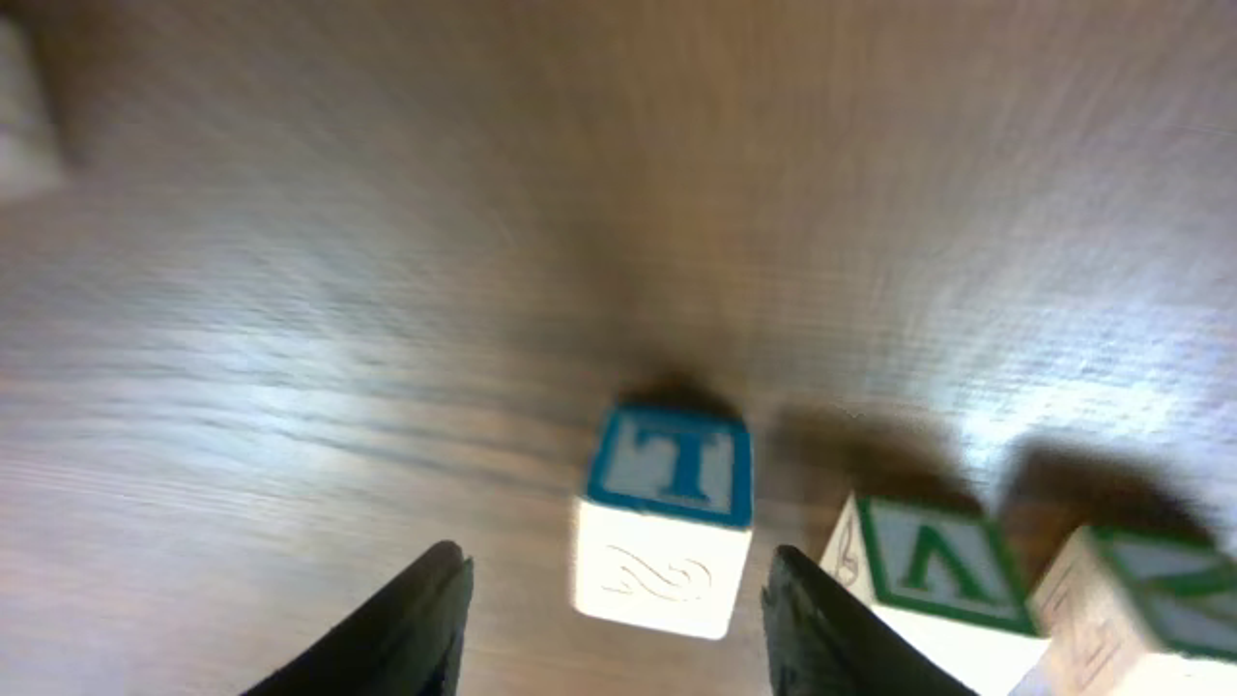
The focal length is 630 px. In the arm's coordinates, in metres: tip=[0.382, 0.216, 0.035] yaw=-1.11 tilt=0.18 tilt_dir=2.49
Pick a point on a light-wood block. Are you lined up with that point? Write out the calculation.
Light-wood block: at (663, 505)
Where the gripper would land: (627, 505)
Gap right in the picture ≈ 0.007 m
Gap up in the picture ≈ 0.001 m
Picture right, in the arm's axes = (cos(yaw), sin(yaw)) = (cos(-1.11), sin(-1.11)) = (0.445, -0.896)
Picture up, in the arm's axes = (-sin(yaw), cos(yaw)) = (0.896, 0.445)
Move = gap right × picture right + gap up × picture up = 0.007 × (0.445, -0.896) + 0.001 × (0.896, 0.445) = (0.004, -0.006) m
Target = tip + move = (0.382, 0.216) + (0.004, -0.006) = (0.386, 0.210) m
Distance to move = √(0.004² + (-0.006)²) = 0.007 m
Lined up (within 0.02 m)? 0.007 < 0.02, so yes
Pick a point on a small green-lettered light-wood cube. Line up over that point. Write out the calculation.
Small green-lettered light-wood cube: at (917, 559)
Where the gripper would land: (627, 505)
Gap right in the picture ≈ 0.055 m
Gap up in the picture ≈ -0.017 m
Picture right, in the arm's axes = (cos(yaw), sin(yaw)) = (cos(-1.11), sin(-1.11)) = (0.445, -0.896)
Picture up, in the arm's axes = (-sin(yaw), cos(yaw)) = (0.896, 0.445)
Move = gap right × picture right + gap up × picture up = 0.055 × (0.445, -0.896) + (-0.017) × (0.896, 0.445) = (0.009, -0.057) m
Target = tip + move = (0.382, 0.216) + (0.009, -0.057) = (0.391, 0.159) m
Distance to move = √(0.009² + (-0.057)²) = 0.058 m
Lined up before the move (within 0.02 m)? 0.058 ≥ 0.02, so no
